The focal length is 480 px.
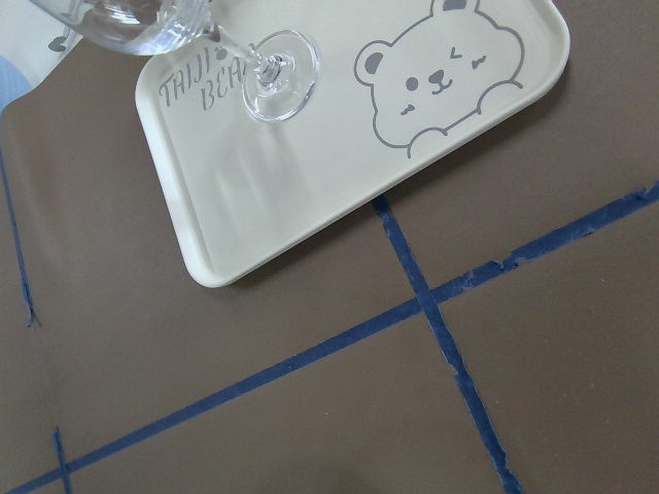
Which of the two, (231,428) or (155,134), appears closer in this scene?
(231,428)

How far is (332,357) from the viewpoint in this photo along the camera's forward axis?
328 millimetres

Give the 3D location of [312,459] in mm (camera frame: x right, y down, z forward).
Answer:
(-13, 148, 329)

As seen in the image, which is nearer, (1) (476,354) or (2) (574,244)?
(2) (574,244)

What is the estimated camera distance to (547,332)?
264 mm

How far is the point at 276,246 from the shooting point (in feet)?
1.162

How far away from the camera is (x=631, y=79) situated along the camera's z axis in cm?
25.5

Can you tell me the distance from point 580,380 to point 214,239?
27.4 cm

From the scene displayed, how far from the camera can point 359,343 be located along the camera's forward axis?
0.319 m

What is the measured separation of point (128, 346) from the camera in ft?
1.406

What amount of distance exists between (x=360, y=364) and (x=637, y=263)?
171 millimetres

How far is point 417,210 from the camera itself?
1.006 feet

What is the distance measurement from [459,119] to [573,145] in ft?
0.219

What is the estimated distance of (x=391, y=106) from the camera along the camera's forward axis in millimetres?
320

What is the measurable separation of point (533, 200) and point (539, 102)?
0.058m

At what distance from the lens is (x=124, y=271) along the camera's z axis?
0.439 metres

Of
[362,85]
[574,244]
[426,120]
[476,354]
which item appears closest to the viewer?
[574,244]

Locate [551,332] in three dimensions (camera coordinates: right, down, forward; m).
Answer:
(0.122, 0.048, 0.263)

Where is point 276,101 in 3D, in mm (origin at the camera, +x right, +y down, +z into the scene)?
(-42, -111, 365)

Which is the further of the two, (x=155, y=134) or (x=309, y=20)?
(x=155, y=134)

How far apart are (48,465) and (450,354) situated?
424 millimetres

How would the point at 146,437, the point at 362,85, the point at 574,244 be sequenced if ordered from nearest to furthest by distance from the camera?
1. the point at 574,244
2. the point at 362,85
3. the point at 146,437

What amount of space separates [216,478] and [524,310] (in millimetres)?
263
